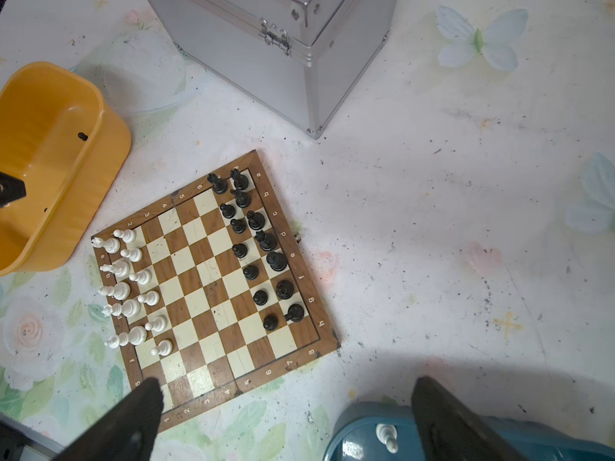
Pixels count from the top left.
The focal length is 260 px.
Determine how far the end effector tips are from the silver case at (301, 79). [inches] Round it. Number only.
10
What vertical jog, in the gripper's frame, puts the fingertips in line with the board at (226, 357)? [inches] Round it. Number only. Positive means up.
-6
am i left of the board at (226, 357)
no
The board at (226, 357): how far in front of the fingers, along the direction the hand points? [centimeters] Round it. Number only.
14
